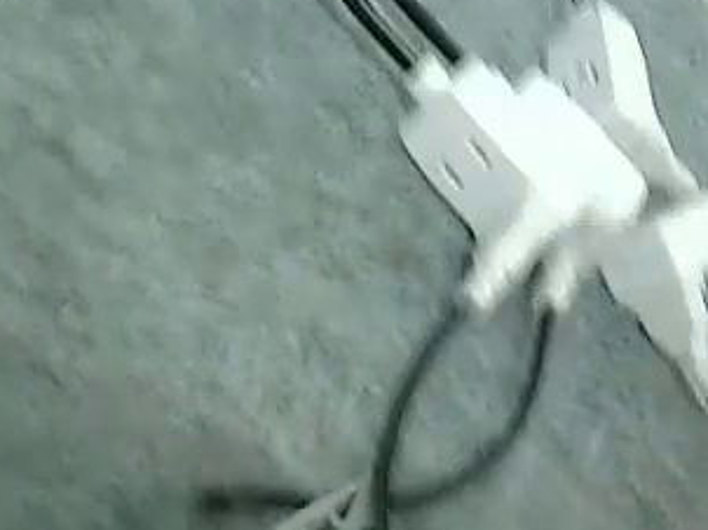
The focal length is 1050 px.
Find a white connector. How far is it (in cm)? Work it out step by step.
Pixel: (526, 167)
Edges: (455, 73), (554, 240)
Span in the image = √((554 - 455)² + (240 - 73)²) = 194 px
Physical span ≈ 5.2 cm
Distance = focal length · physical span / span in the image = 1050 · 5.2 / 194 = 28.1 cm
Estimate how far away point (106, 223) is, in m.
0.211
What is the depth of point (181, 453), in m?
0.202
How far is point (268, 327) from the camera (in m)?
0.230
